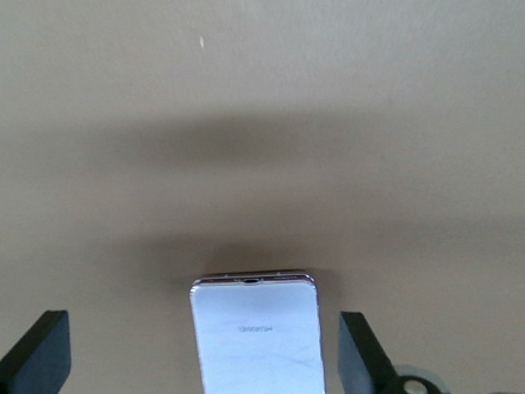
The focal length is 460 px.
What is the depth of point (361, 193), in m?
0.27
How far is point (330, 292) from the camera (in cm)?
27.9
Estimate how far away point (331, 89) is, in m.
0.26
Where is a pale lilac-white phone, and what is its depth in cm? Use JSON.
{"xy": [254, 318], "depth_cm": 26.7}
